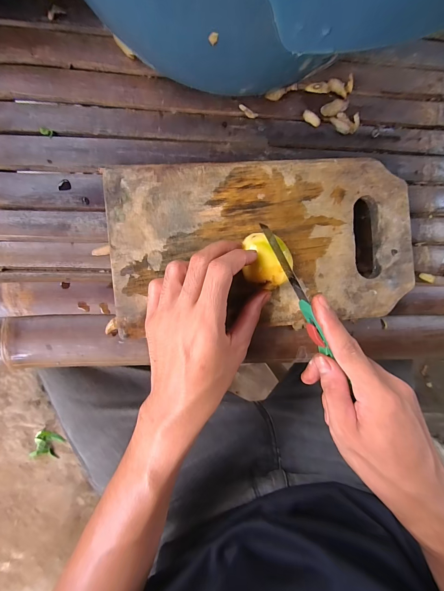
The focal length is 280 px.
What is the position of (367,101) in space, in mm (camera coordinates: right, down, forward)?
(147, -196, 278)

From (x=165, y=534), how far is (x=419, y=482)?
0.269 m

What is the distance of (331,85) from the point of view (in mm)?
272

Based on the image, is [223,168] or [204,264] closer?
[204,264]

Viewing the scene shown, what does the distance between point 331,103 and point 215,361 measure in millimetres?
274

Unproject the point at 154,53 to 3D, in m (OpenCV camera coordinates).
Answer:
(-0.053, -0.191, 0.217)

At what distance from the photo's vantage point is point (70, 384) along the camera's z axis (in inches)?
13.40

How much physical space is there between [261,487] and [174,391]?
18.2 centimetres

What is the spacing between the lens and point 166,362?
21.1 cm

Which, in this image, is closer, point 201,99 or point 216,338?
point 216,338

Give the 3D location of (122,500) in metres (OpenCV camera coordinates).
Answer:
(-0.076, 0.158, 0.213)

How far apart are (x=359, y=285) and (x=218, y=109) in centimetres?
21.7

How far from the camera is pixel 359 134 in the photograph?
0.920 ft

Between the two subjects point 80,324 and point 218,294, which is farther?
point 80,324

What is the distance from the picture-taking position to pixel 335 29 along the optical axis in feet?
0.365

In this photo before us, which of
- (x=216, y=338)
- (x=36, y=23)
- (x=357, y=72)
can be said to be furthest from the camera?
(x=357, y=72)

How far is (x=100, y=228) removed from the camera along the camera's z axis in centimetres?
25.8

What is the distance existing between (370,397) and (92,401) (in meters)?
0.303

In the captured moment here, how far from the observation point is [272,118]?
27.1 cm

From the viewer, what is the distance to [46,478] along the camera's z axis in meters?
0.822

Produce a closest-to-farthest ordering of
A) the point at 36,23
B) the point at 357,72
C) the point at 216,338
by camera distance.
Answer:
the point at 216,338 < the point at 36,23 < the point at 357,72

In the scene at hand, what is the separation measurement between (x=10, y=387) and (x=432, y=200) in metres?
1.007

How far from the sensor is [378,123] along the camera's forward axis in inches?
11.09
